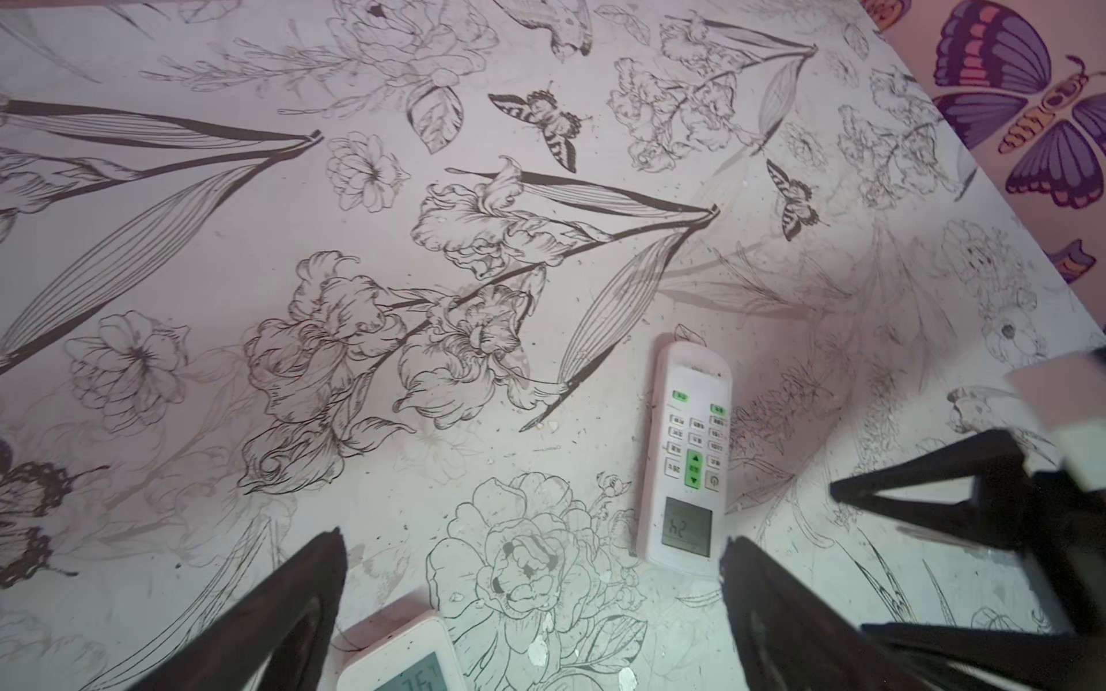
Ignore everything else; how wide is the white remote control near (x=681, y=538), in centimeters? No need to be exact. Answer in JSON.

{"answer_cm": 6}

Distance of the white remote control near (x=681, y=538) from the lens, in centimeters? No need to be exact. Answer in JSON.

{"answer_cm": 25}

